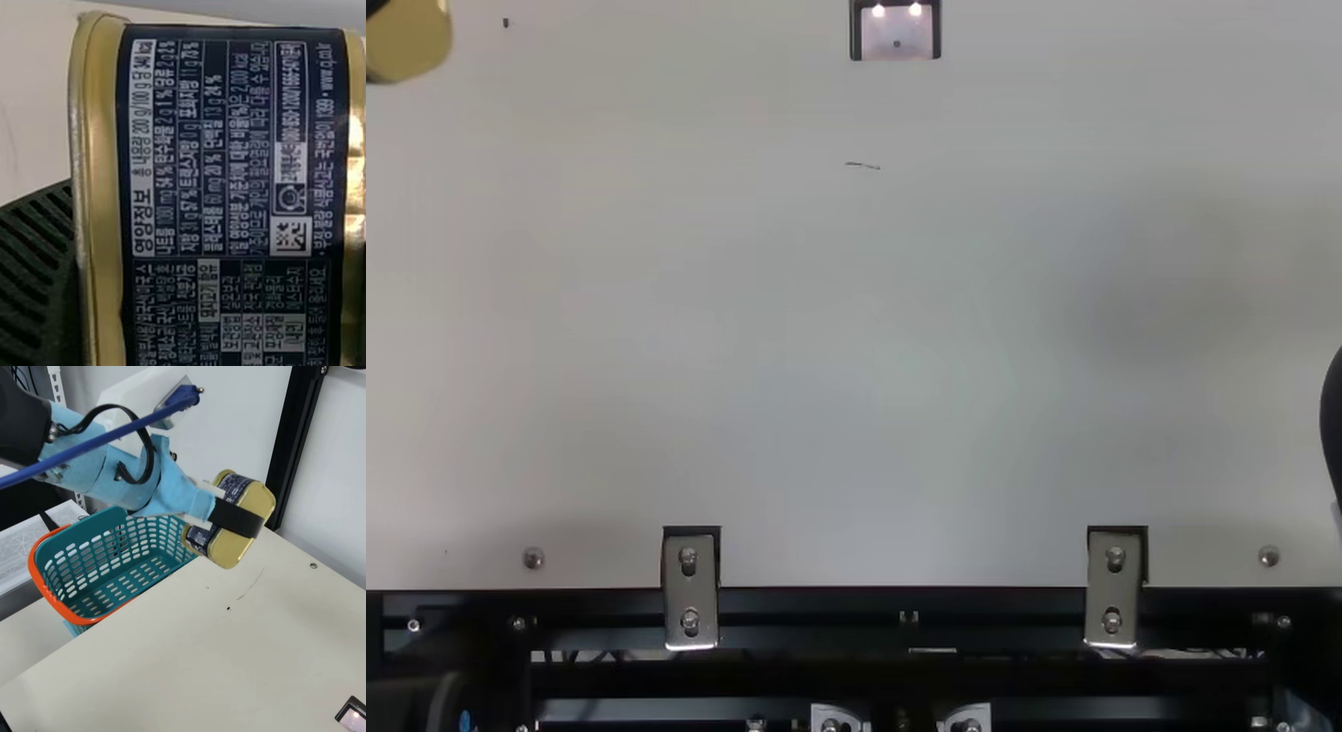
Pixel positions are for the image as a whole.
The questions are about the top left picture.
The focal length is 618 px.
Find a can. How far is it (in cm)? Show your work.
Position in the image: (235, 272)
Edge pixels: (77, 262), (362, 253)
Apparent size = √((362 − 77)² + (262 − 253)²) = 285 px
Real size ≈ 4.6 cm
Distance = focal length × real size ÷ apparent size = 618 × 4.6 ÷ 285 = 10.0 cm
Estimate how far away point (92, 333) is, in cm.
10.0
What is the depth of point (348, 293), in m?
0.10
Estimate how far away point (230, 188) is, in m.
0.10
